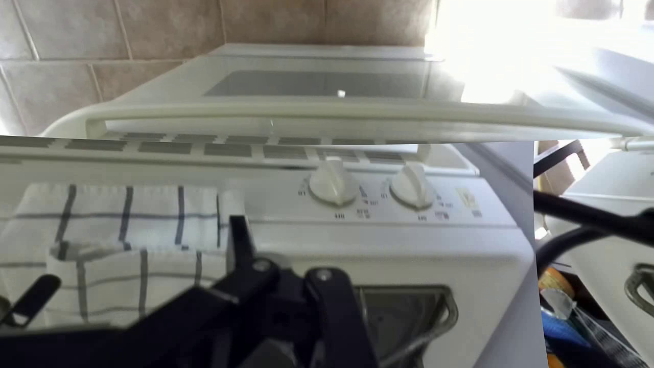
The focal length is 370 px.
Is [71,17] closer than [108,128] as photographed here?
No

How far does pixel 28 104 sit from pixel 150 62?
39.9 centimetres

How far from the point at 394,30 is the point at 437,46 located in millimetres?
105

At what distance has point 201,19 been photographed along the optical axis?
2.905 feet

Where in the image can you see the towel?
(127, 286)

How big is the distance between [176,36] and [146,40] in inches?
3.03

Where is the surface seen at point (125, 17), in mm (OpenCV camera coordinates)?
(-491, -403, 902)

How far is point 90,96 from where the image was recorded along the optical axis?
100.1 cm

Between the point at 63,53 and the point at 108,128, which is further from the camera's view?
the point at 63,53

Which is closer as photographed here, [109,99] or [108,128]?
[108,128]

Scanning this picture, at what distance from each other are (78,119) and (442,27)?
74.4 centimetres

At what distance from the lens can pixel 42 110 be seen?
40.83 inches

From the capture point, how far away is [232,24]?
34.75 inches

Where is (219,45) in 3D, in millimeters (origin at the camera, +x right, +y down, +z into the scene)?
(-267, -338, 908)

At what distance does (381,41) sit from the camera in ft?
2.844

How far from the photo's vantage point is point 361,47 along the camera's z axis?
85.4 cm

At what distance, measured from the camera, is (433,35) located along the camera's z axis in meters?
0.855

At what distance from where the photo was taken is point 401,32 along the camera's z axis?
2.806 feet
